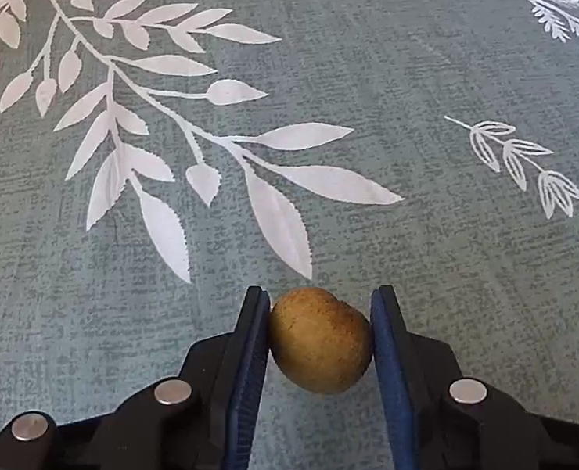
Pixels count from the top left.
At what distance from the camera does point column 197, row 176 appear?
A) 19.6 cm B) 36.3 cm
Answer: A
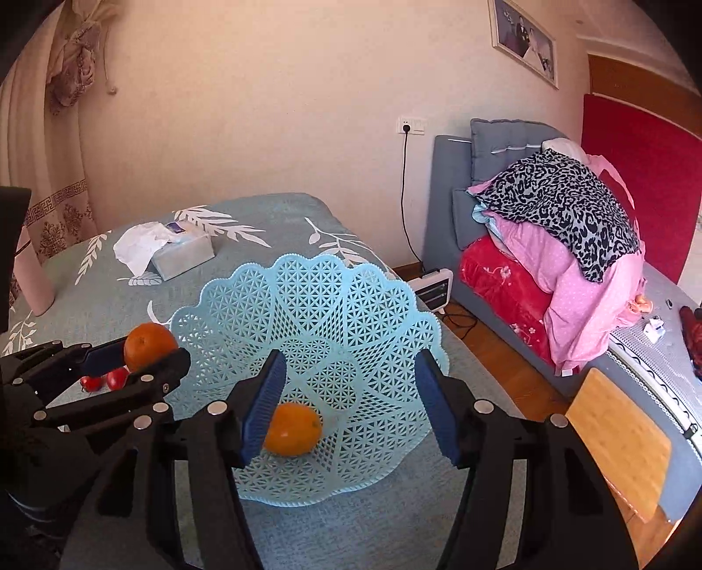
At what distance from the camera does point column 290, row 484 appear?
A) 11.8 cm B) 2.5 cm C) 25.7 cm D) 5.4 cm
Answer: A
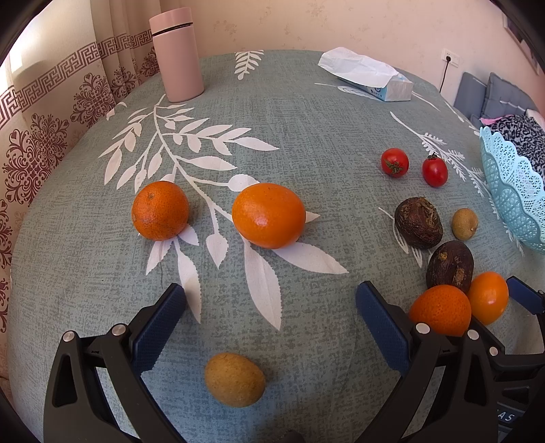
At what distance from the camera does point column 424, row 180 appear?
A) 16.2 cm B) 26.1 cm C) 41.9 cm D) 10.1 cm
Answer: A
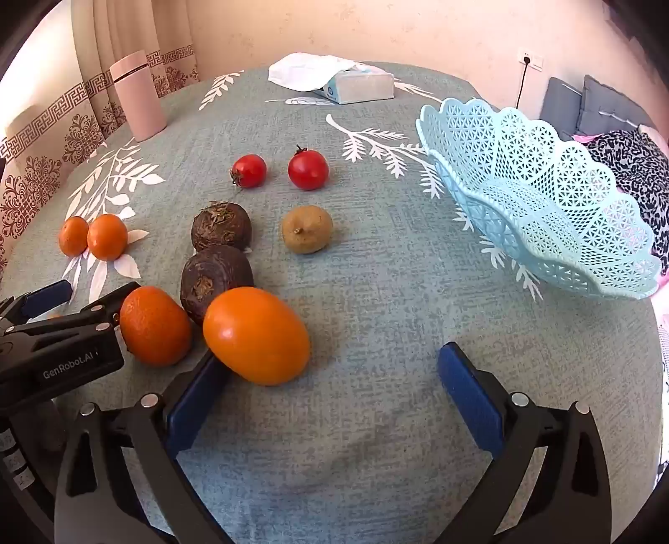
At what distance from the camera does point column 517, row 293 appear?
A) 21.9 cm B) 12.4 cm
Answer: B
